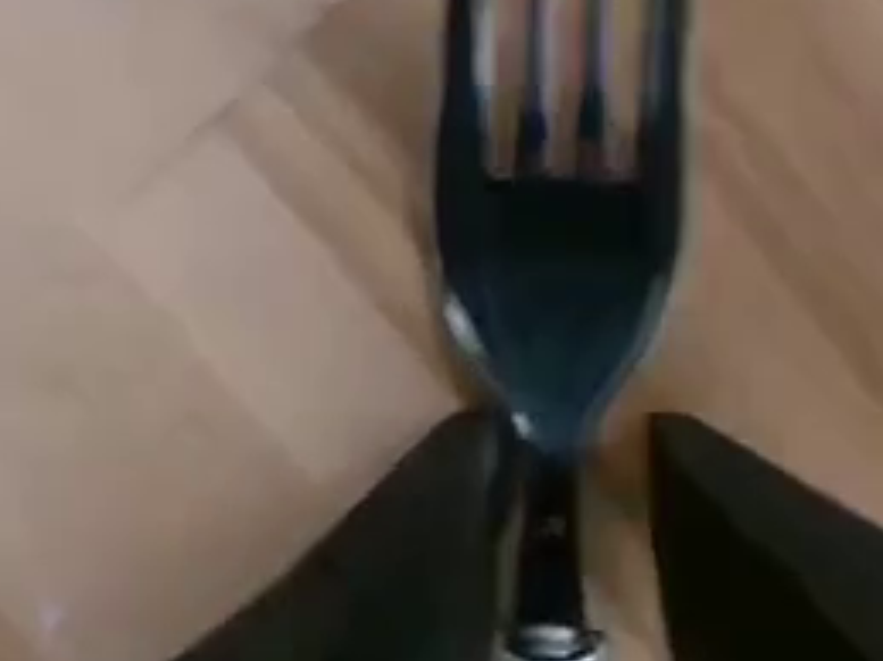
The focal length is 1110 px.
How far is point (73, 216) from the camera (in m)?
0.10
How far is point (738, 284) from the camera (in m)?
0.10
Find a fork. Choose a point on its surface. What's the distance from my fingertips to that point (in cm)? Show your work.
Where the fingertips would meet: pixel (582, 455), depth: about 10.9 cm
Fork: pixel (550, 240), depth: about 9.4 cm
Ahead = object depth - fingertip depth = 9.4 - 10.9 = -1.5 cm
Right of the fingertips: about -0.4 cm
Down from the fingertips: about -2.1 cm
Total distance = sqrt(ahead^2 + right^2 + down^2) = sqrt((-1.5)^2 + (-0.4)^2 + (-2.1)^2) = 2.6 cm
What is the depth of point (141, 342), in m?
0.10
